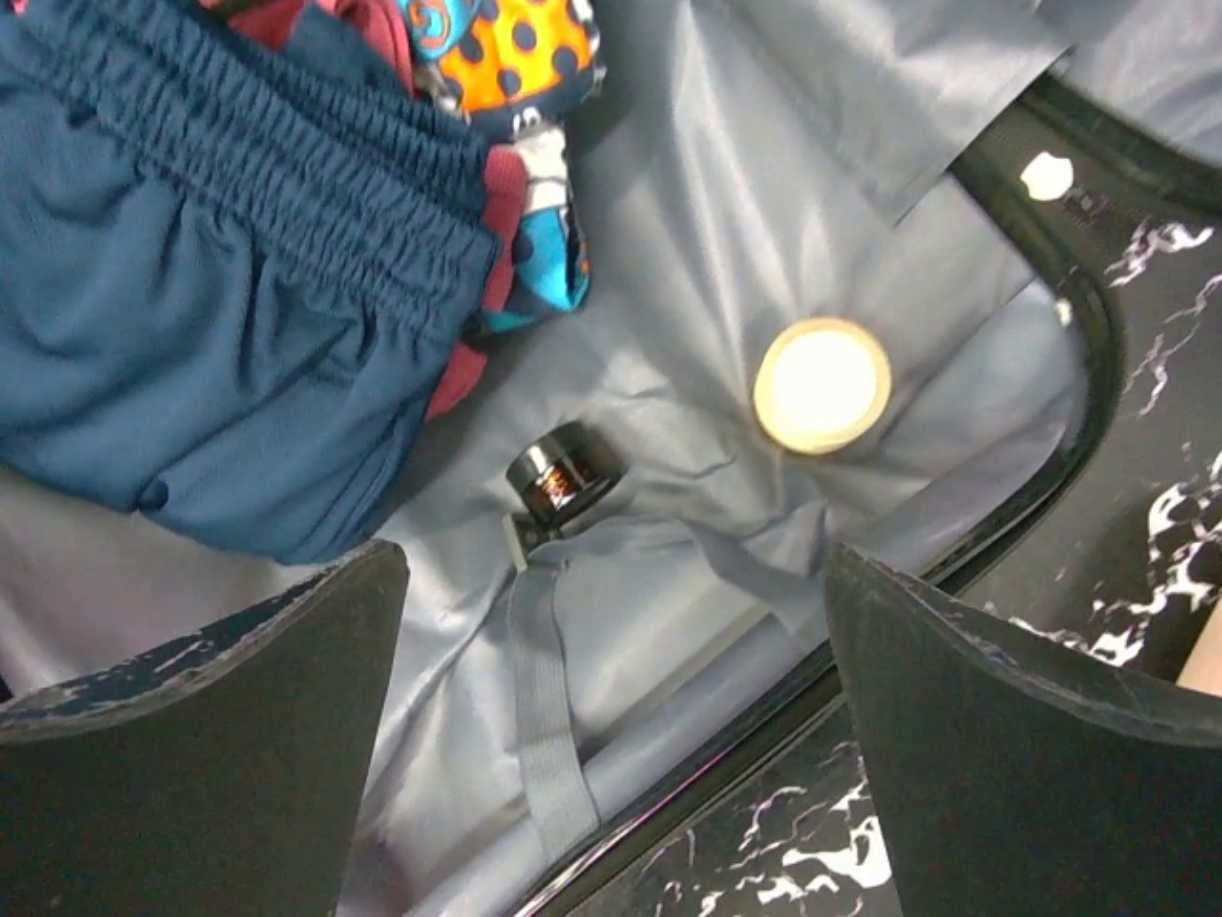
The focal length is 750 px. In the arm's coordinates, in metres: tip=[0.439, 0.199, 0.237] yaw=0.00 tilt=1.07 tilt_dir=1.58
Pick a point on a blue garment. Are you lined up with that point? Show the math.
Blue garment: pixel (249, 253)
Going straight down, the gripper lands at: (619, 595)
Gap right in the image ≈ -0.121 m
Gap up in the image ≈ 0.109 m
Image right, in the arm's axes = (cos(yaw), sin(yaw)) = (cos(0.00), sin(0.00)) = (1.000, 0.000)
Image up, in the arm's axes = (-sin(yaw), cos(yaw)) = (0.000, 1.000)
Move = gap right × image right + gap up × image up = -0.121 × (1.000, 0.000) + 0.109 × (0.000, 1.000) = (-0.121, 0.109) m
New position = tip + move = (0.439, 0.199) + (-0.121, 0.109) = (0.318, 0.308) m
Length of the move = √((-0.121)² + 0.109²) = 0.163 m
Lined up (within 0.02 m)? 0.163 ≥ 0.02, so no
